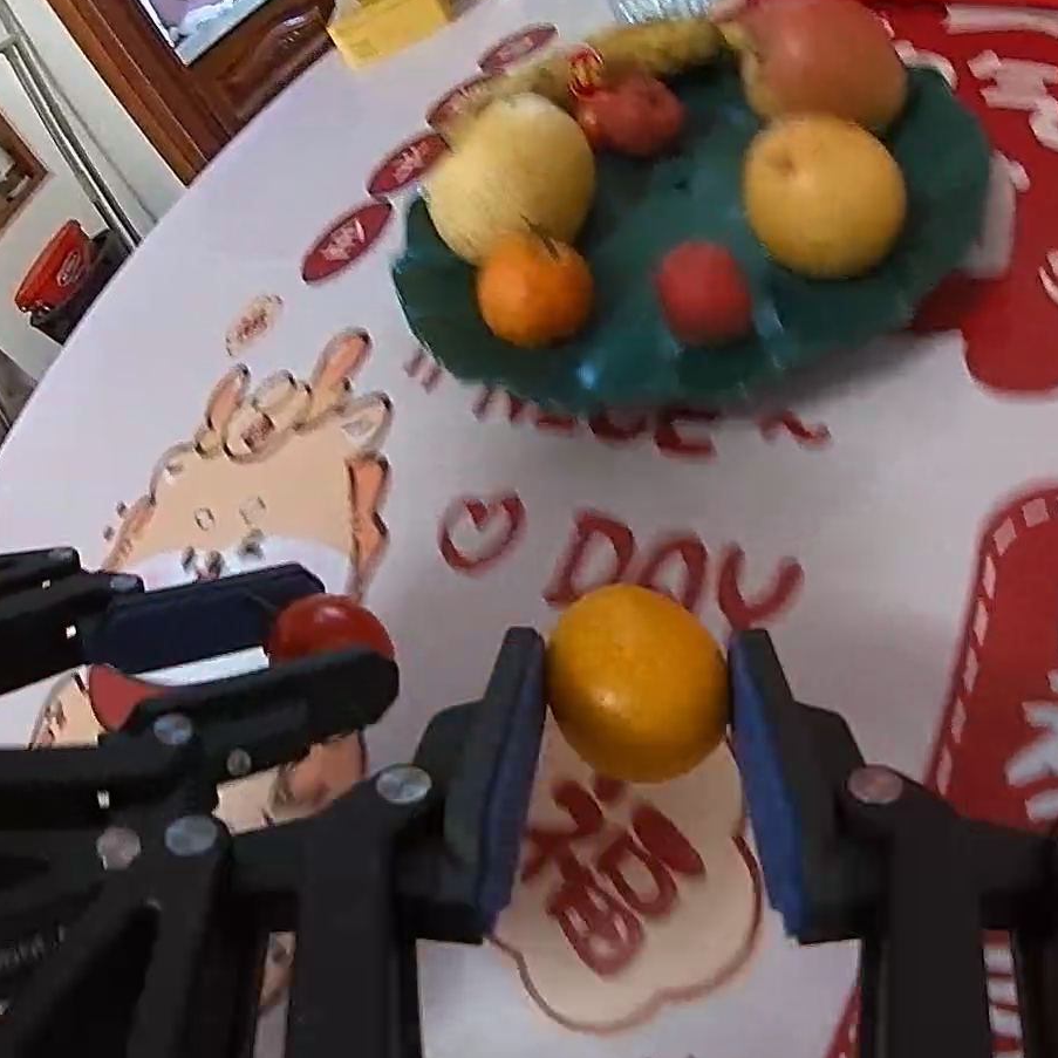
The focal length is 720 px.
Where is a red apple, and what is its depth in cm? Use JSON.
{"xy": [701, 281], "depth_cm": 21.0}
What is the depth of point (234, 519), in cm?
26.5
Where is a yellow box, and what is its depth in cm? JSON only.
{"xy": [395, 7], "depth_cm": 48.8}
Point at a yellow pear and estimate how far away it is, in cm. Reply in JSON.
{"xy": [518, 171], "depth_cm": 23.9}
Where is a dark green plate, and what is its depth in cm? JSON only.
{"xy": [648, 207], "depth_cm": 27.8}
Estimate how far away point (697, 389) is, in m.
0.203
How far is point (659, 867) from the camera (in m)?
0.158
